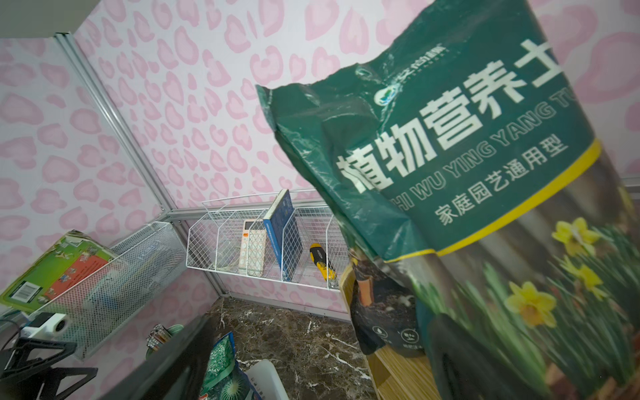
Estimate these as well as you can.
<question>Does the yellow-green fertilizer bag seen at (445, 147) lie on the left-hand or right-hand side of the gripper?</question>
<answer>right</answer>
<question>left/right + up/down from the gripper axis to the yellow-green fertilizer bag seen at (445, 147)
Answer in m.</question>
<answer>right 0.086 meters, up 0.050 meters</answer>
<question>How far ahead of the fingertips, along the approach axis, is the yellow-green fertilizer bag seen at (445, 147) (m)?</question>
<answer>~0.090 meters</answer>
